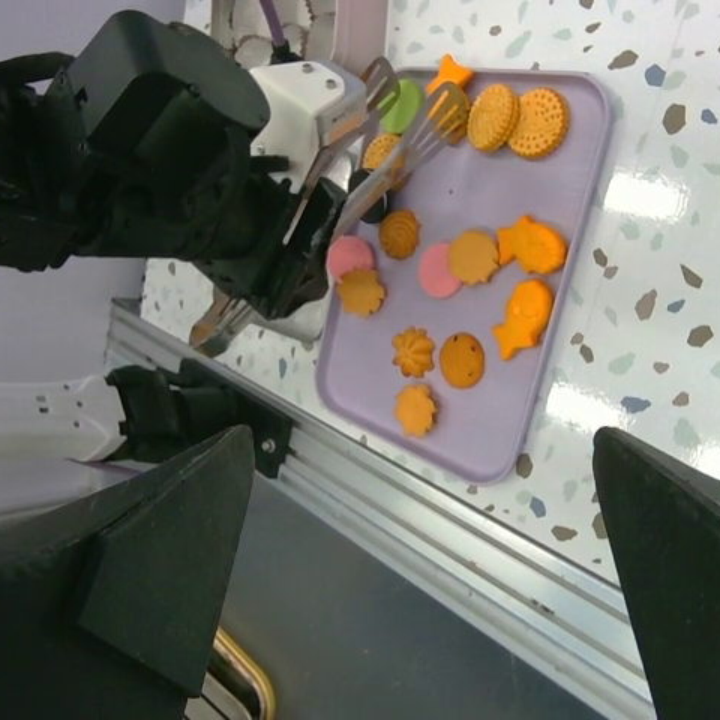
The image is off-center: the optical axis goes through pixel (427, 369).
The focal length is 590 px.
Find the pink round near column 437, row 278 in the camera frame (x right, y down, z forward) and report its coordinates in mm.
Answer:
[8, -73, 474]
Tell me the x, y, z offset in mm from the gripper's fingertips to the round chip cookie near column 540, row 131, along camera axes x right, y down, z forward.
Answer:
[81, -185, 263]
